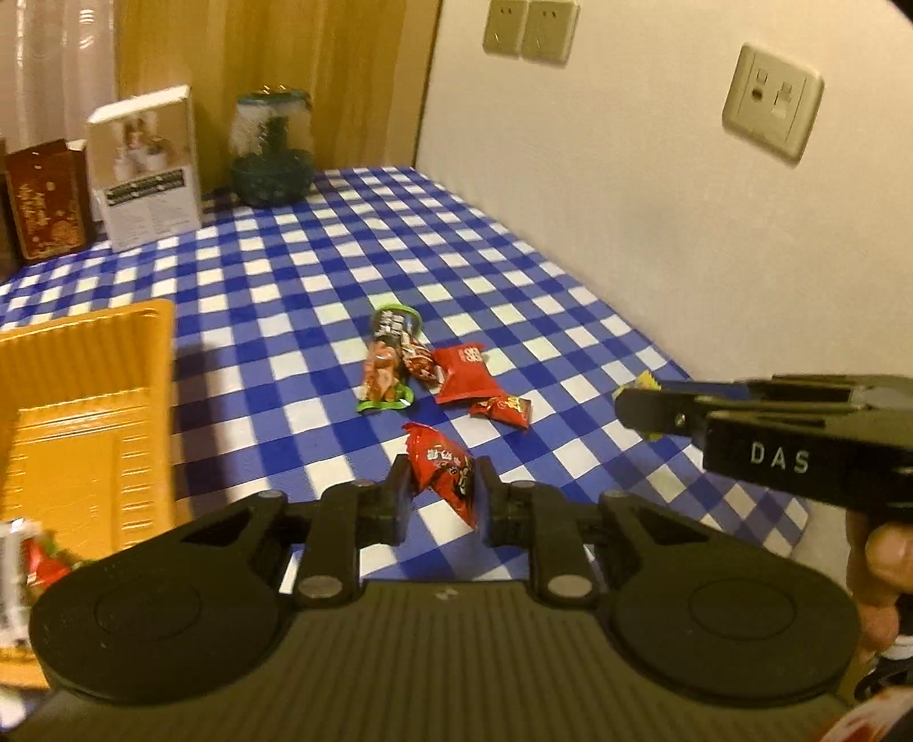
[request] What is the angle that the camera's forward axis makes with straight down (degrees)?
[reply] 47
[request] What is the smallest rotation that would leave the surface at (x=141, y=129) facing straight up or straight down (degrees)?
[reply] 90
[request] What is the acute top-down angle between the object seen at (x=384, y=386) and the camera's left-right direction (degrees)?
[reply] 89
